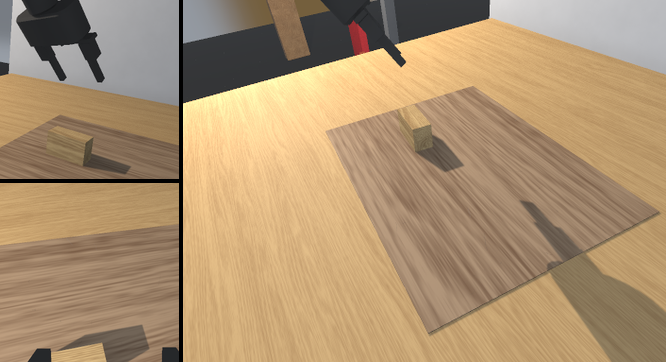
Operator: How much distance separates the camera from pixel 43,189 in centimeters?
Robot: 41.1 cm.
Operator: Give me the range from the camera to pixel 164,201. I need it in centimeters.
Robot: 44.1 cm.
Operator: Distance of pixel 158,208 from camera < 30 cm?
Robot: No.
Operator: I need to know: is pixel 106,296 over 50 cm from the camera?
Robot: No.
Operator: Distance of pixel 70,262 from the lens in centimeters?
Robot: 34.8 cm.
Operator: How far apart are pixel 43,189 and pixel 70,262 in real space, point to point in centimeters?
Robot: 14.2 cm.
